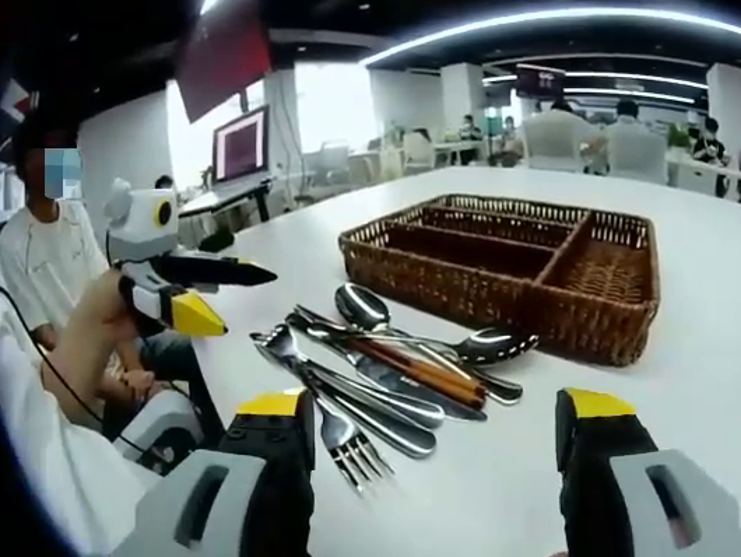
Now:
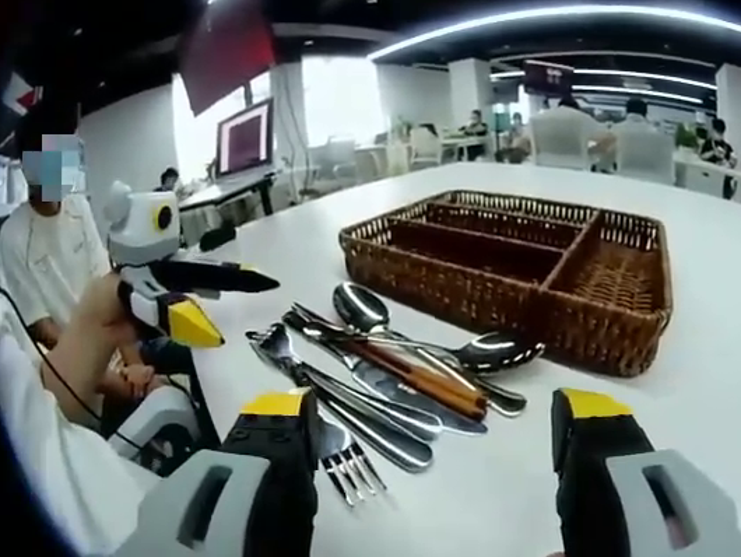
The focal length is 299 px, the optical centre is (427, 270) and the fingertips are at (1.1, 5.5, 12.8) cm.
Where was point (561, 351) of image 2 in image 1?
[554, 343]
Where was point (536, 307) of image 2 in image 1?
[529, 302]
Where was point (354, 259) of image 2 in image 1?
[353, 262]
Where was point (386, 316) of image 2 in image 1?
[387, 315]
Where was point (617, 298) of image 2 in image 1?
[608, 293]
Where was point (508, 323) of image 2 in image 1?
[503, 319]
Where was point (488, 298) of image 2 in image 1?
[484, 295]
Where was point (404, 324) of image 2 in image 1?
[405, 322]
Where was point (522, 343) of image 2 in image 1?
[517, 336]
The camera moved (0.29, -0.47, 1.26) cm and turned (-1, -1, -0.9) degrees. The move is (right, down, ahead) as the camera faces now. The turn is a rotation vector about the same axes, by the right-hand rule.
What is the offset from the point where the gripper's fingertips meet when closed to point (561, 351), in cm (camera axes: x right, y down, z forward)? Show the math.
In image 1: (554, 343)
Lens distortion: too large to triangulate
Depth by eye ~ 19.5 cm
Right of the camera ~ 9.7 cm
Down from the camera ~ 5.9 cm
Offset = (right, down, depth) - fingertips = (9.7, 5.9, 19.5) - (1.1, 5.5, 12.8) = (8.6, 0.4, 6.7) cm
Would closing now pinch that exact spot? no
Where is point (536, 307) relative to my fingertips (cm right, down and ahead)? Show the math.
In image 1: (529, 302)
Lens distortion: small
Without the rotation = (529, 302) rotated by (1, 1, 0.9) degrees = (534, 299)
Parallax in y = 299 - 307 = -8 px, too small to triangulate
Depth by eye ~ 19.7 cm
Right of the camera ~ 7.5 cm
Down from the camera ~ 2.6 cm
Offset = (right, down, depth) - fingertips = (7.5, 2.6, 19.7) - (1.1, 5.5, 12.8) = (6.4, -2.9, 6.9) cm
Would closing now pinch that exact spot? no
